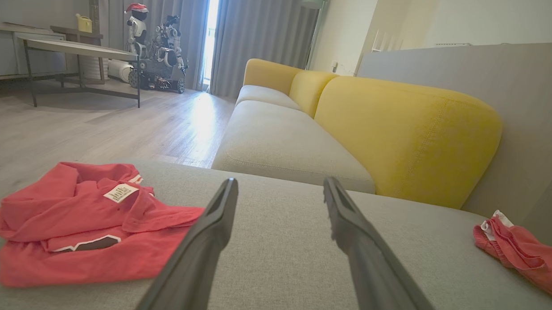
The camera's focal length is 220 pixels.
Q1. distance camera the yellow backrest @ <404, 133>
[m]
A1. 0.72

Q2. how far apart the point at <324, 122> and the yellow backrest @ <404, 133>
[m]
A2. 0.78

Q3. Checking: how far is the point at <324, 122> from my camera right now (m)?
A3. 1.48

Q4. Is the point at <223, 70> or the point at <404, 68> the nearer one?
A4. point at <404, 68>

